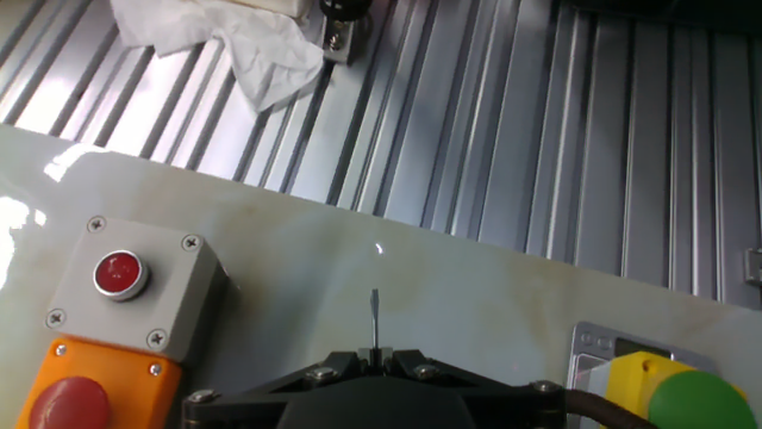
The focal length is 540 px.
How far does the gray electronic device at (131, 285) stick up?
0.093 metres
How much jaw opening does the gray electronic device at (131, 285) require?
0.071 metres
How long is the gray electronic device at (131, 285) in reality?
0.107 metres
